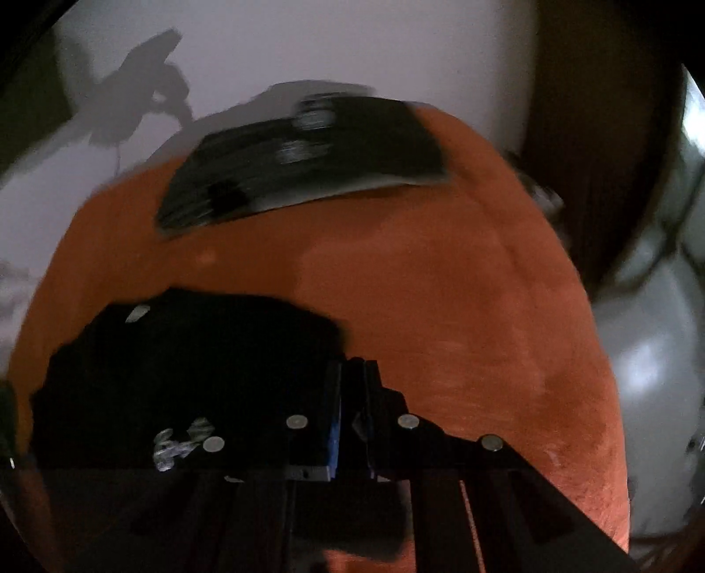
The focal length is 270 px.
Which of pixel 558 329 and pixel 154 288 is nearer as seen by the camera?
pixel 558 329

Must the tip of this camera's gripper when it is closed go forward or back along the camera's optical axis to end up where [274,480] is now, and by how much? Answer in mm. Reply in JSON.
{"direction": "back", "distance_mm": 73}

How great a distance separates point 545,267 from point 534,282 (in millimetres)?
32

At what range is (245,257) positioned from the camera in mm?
325

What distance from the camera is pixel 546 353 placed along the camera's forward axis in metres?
0.220

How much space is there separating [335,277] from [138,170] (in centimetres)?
105.8

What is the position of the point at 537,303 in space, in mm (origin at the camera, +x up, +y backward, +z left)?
(-5, -249, -206)

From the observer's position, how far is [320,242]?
329 millimetres

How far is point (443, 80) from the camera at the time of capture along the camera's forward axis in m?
0.657

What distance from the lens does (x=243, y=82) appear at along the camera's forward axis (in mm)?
605

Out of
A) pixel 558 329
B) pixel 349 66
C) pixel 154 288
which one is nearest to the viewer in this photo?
pixel 558 329

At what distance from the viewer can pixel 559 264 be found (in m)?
0.267

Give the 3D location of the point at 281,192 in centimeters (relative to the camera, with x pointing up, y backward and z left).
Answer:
(15.6, -37.0, 10.4)

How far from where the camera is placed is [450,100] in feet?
2.340

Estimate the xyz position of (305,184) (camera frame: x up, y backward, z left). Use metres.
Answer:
(0.166, -0.369, 0.067)

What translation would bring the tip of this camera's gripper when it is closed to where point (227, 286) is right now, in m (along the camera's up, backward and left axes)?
(0.051, -0.172, 0.150)

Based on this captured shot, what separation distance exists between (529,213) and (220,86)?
925mm

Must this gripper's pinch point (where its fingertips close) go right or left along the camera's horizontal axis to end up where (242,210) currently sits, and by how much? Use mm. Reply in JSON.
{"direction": "left", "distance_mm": 166}

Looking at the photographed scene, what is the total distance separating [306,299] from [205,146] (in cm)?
42.8

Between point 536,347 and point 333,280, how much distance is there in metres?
0.229

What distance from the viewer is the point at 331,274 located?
30.0 cm

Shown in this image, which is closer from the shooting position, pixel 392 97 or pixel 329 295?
pixel 329 295

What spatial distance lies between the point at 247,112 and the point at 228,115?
0.071 m

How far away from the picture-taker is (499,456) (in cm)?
6.2

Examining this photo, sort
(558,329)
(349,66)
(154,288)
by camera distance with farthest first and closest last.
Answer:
(349,66) → (154,288) → (558,329)

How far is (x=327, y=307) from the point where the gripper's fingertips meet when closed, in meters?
0.153

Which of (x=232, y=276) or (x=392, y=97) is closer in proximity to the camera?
(x=232, y=276)
